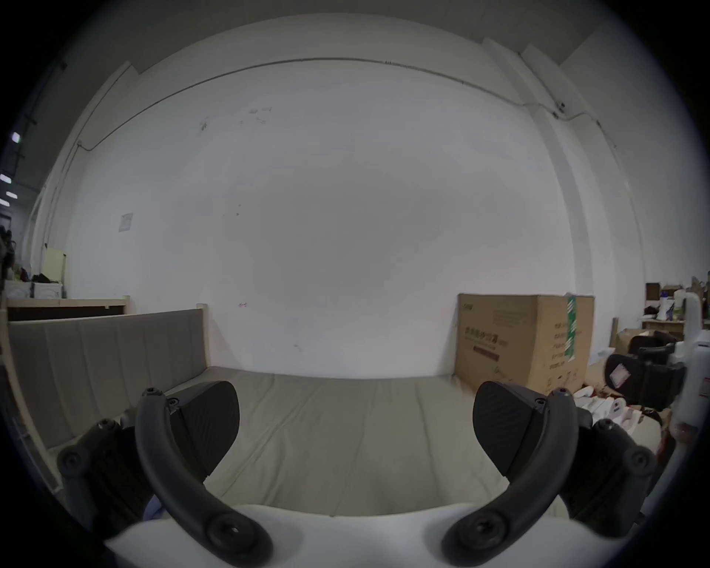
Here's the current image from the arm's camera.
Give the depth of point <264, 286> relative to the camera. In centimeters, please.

~110.2 centimeters.

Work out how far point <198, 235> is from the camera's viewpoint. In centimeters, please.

~108.2 centimeters.

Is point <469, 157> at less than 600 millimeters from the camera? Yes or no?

No.

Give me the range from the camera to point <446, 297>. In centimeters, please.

~116.5 centimeters.

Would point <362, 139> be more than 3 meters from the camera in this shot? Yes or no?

No.

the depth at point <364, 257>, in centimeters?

~114.5 centimeters.

